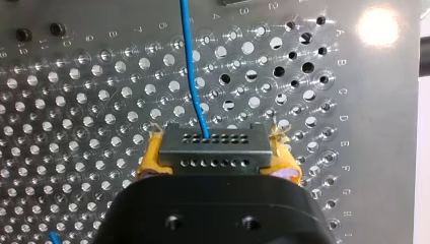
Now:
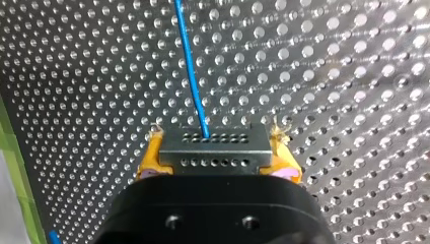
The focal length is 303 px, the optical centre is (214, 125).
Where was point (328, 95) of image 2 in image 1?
[14, 208]
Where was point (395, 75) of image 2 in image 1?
[54, 193]
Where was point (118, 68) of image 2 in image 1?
out of view
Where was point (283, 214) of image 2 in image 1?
on the gripper
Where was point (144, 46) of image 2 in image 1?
out of view
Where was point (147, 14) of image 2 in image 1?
out of view
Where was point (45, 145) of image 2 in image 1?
out of view
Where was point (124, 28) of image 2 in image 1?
out of view
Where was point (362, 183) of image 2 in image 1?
out of view
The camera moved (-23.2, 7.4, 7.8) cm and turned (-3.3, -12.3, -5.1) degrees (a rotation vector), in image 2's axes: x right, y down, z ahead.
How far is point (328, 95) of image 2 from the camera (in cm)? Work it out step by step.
Same point in image 1: (14, 208)
Lens distortion: small
With the camera's turn undone = (14, 208) rotated by (3.3, 12.3, 5.1) degrees = (94, 169)
Disparity in x = 94 - 328 = -234 px
Pixels from centre = 94 - 214 = -120 px
Depth = (focal length · move right - pixels from centre · move ahead) / disparity = (303 · (-23.2) - (-120) · 7.8) / (-234) = (-7029.6 - (-936)) / (-234) = -6093.6 / (-234) = 26.0 cm
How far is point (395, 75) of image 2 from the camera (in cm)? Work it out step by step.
Same point in image 1: (54, 193)
Lens distortion: small
With the camera's turn undone = (54, 193) rotated by (3.3, 12.3, 5.1) degrees = (127, 160)
Disparity in x = 127 - 395 = -268 px
Pixels from centre = 127 - 214 = -87 px
Depth = (focal length · move right - pixels from centre · move ahead) / disparity = (303 · (-23.2) - (-87) · 7.8) / (-268) = (-7029.6 - (-678.6)) / (-268) = -6351 / (-268) = 23.7 cm
